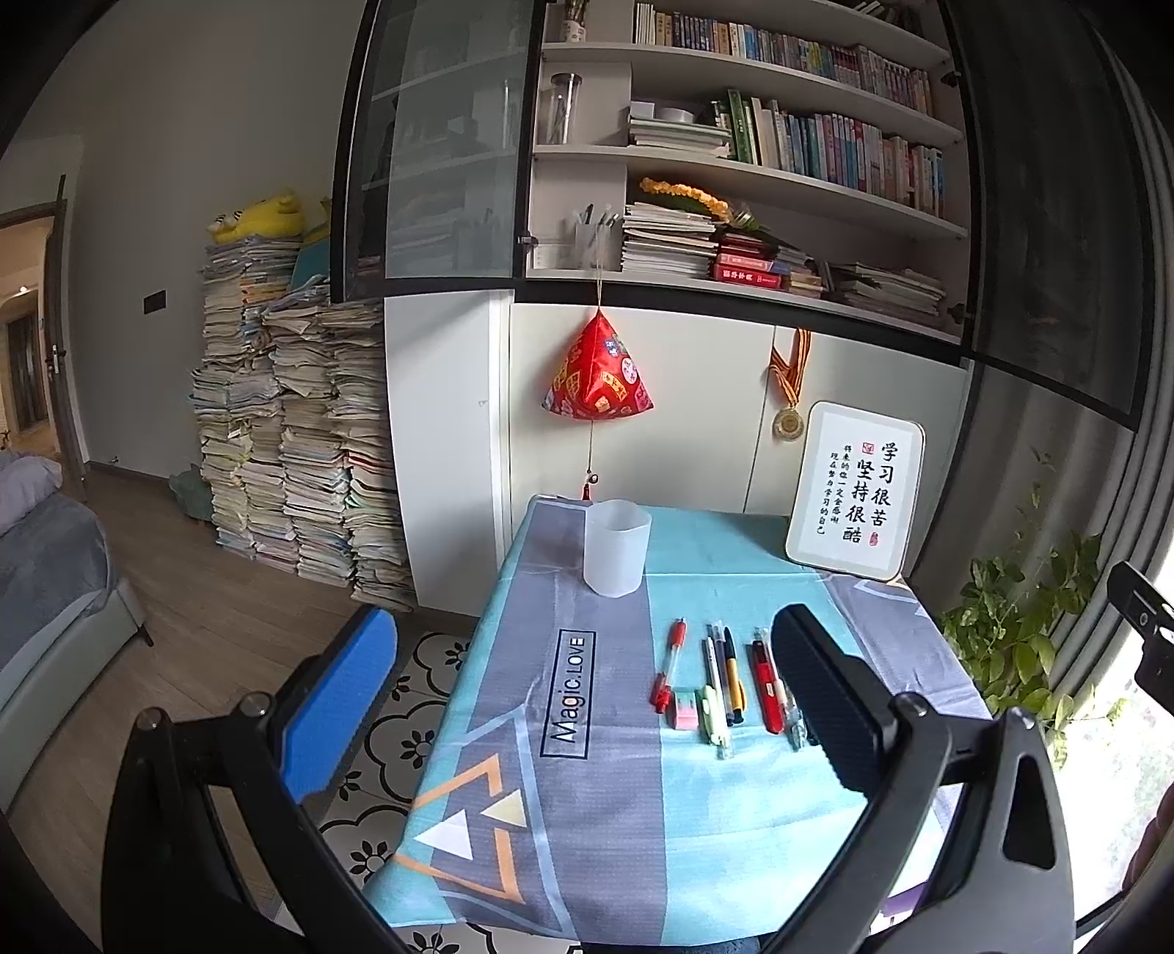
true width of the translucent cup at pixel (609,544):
7.2 cm
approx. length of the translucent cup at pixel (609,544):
11.8 cm
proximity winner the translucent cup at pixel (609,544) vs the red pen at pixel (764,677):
The red pen
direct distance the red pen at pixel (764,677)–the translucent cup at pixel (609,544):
22.3 cm
